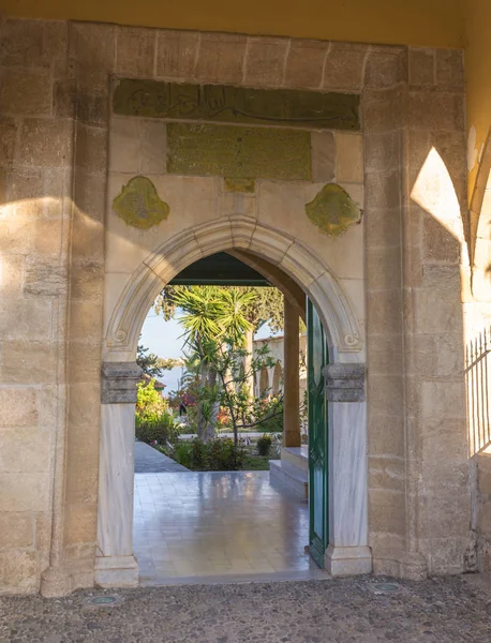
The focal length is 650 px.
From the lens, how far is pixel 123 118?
4367 millimetres

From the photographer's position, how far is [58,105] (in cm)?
411

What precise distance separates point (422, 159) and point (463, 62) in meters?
0.77

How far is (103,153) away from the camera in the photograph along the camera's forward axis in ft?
14.0

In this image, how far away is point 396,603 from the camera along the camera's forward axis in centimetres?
372

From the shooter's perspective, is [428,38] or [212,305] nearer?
[428,38]

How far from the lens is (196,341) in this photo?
38.6 ft

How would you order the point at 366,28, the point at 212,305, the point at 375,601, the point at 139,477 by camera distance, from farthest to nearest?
1. the point at 212,305
2. the point at 139,477
3. the point at 366,28
4. the point at 375,601

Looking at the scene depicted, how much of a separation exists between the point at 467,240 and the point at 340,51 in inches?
61.3

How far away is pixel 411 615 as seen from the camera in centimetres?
355

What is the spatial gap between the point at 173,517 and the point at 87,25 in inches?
163

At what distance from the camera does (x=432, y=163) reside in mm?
4438

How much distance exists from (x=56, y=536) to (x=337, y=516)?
179 centimetres

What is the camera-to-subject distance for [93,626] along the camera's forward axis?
3.39 m

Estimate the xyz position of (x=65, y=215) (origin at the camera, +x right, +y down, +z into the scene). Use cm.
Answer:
(-111, -65, 404)

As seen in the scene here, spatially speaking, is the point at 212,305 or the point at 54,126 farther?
the point at 212,305

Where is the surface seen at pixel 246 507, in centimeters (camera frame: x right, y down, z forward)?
(1, 186, 652)

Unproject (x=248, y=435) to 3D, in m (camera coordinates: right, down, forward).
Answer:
(0.05, 2.28, 13.05)

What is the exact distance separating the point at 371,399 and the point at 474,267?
1.12m

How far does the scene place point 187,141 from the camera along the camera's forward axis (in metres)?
4.44

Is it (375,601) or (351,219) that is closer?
(375,601)

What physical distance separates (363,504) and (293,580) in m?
0.68

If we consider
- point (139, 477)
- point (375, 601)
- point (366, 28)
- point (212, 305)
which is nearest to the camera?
point (375, 601)
